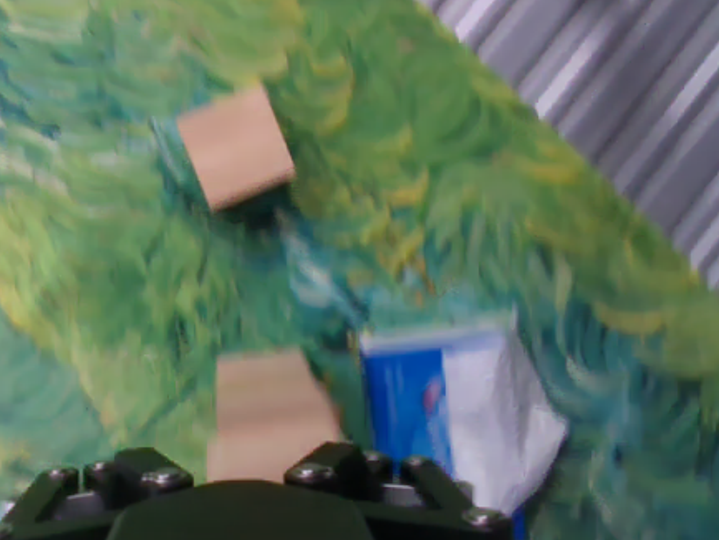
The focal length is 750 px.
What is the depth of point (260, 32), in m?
0.526
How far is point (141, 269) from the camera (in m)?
0.532
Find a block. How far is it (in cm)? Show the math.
Location: (231, 131)
Endpoints: (217, 99), (254, 194)
Span in pixels = √((254 - 217)² + (194 - 99)²) = 102 px
True span ≈ 6.4 cm
Depth = focal length × true span / span in pixels = 750 × 6.4 / 102 = 47.1 cm
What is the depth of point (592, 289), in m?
0.551
